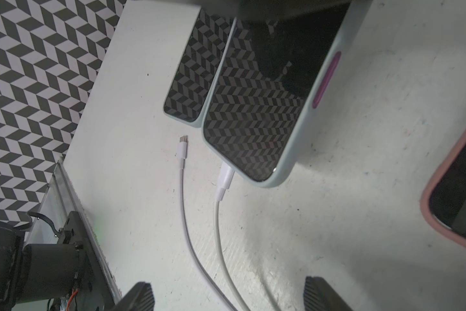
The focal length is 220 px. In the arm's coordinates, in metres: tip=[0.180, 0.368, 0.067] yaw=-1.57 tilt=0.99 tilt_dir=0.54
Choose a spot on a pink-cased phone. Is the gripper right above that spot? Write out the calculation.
Pink-cased phone: pixel (424, 202)
Where the gripper would land: (270, 271)
Offset right in the picture ≈ 0.083 m
Offset up in the picture ≈ 0.034 m
Picture right, in the arm's axes = (cos(yaw), sin(yaw)) = (cos(-1.57), sin(-1.57)) = (0.001, -1.000)
Picture up, in the arm's axes = (-sin(yaw), cos(yaw)) = (1.000, 0.001)
Move = offset right · picture right + offset up · picture up = 0.083 · (0.001, -1.000) + 0.034 · (1.000, 0.001) = (0.034, -0.083) m
Goal = tip + move = (0.180, 0.368) + (0.034, -0.083) = (0.214, 0.285) m
Length of the move = √(0.034² + (-0.083)²) = 0.090 m
Lined up (within 0.02 m)? 0.090 ≥ 0.02, so no
